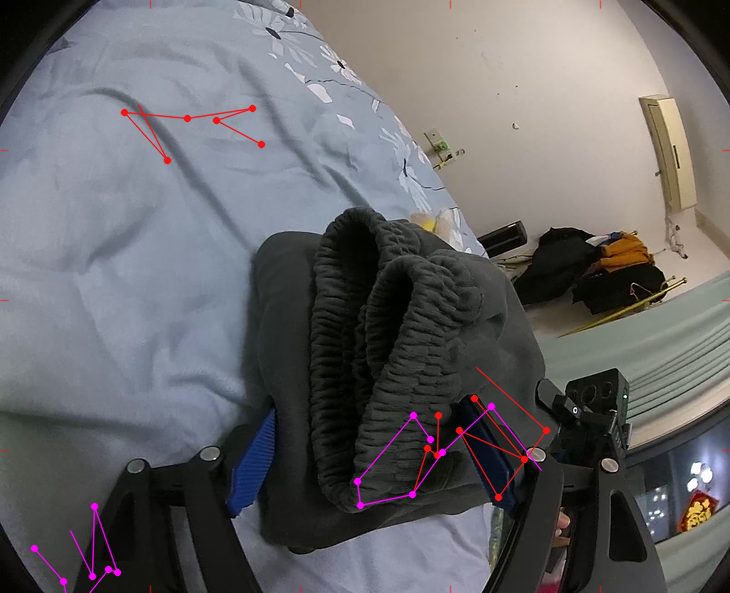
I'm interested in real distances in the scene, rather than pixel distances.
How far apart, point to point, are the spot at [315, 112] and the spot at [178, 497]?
25.7 cm

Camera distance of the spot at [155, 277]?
9.1 cm

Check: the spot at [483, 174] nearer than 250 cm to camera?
yes

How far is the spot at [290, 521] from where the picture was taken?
9.1 cm

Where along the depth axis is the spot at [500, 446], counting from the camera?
7.1 cm

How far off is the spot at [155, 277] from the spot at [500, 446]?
14.0 cm

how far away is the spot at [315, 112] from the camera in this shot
18.4 cm

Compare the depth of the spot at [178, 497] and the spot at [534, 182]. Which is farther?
the spot at [534, 182]

